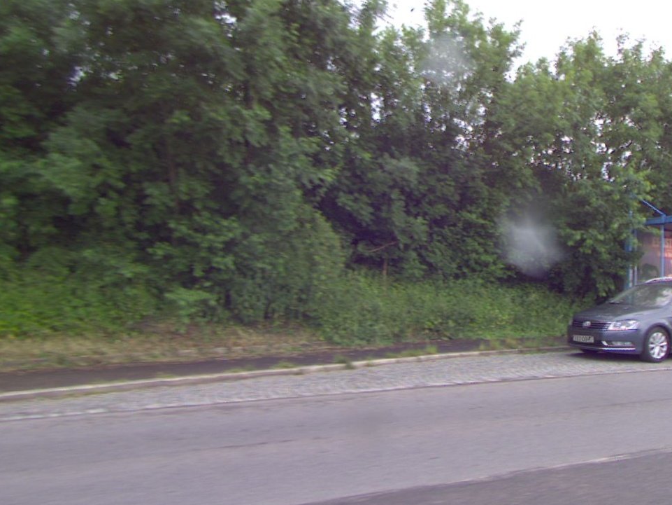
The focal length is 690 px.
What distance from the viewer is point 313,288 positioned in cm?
1461

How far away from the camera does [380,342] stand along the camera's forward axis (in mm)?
12634

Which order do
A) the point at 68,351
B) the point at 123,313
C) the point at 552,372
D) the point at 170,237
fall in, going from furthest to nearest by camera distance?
the point at 170,237 → the point at 123,313 → the point at 68,351 → the point at 552,372

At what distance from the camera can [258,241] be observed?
42.9ft

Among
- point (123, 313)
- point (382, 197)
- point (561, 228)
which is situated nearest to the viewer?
point (123, 313)

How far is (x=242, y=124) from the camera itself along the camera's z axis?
12.2 meters

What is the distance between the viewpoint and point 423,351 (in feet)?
38.8

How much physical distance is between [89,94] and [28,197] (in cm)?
200

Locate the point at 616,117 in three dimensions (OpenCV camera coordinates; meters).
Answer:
(7.44, -3.42, 17.85)

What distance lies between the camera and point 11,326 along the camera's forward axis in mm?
11038

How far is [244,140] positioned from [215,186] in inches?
47.0

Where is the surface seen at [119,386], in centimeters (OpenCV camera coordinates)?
(-253, 153, 827)

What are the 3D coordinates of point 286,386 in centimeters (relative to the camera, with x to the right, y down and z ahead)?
(-59, 156, 836)

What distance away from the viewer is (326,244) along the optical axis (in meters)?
13.6

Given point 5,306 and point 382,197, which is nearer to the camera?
point 5,306

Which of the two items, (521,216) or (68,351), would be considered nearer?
(68,351)

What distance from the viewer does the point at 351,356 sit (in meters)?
11.0

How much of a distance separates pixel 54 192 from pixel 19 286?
180 cm

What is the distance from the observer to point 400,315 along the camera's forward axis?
1438cm

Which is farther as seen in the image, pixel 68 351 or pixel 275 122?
pixel 275 122

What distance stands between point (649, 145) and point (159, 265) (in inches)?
512

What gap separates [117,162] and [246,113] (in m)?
2.49

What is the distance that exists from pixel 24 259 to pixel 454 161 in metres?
9.24
